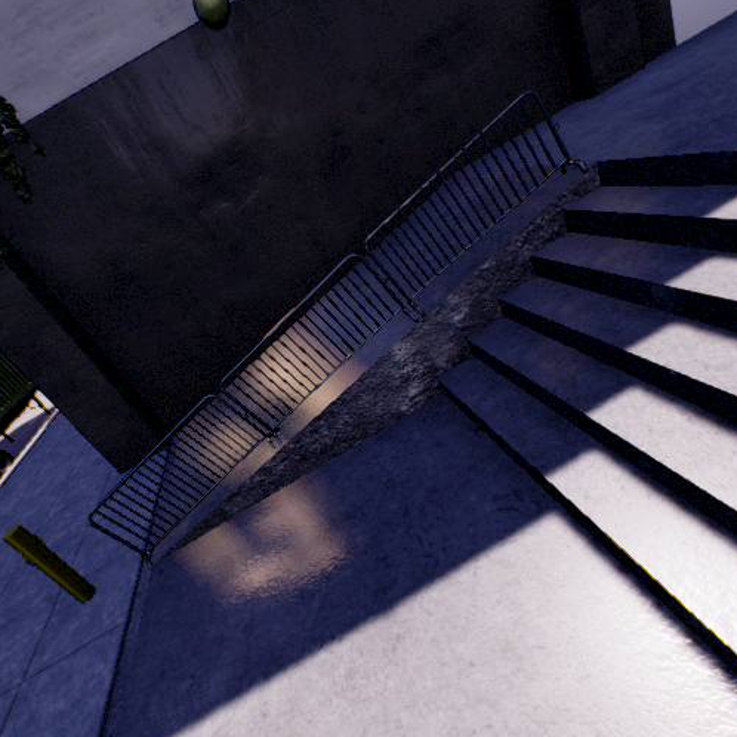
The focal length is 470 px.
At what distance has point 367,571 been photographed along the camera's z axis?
390 cm

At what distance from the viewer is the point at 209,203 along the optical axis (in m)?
7.48

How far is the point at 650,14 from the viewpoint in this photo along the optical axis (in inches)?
316

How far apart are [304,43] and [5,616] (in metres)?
8.90

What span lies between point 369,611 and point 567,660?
4.75ft

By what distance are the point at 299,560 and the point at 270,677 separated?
1061 millimetres

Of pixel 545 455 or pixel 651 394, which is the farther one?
pixel 545 455

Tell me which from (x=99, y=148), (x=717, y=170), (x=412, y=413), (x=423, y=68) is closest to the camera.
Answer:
(x=717, y=170)

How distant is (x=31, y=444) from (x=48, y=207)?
8634 millimetres

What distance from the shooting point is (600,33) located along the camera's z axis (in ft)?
25.3

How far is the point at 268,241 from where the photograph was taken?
7.90 meters

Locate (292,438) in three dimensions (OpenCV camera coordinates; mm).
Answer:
(-873, 813, 5320)

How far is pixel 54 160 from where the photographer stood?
6771mm

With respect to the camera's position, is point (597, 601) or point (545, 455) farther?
point (545, 455)

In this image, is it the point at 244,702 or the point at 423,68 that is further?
the point at 423,68

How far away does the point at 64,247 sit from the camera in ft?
23.4

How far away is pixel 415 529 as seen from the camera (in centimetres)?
406

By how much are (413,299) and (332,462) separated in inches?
85.6

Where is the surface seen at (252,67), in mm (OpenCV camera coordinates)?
(-1695, -4334, 7058)

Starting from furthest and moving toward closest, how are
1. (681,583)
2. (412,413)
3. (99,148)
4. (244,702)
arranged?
(99,148)
(412,413)
(244,702)
(681,583)

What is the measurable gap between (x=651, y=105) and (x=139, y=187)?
694 cm

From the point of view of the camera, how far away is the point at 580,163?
5.12 metres

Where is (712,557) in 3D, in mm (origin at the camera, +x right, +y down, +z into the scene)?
(1892, 1048, 2618)
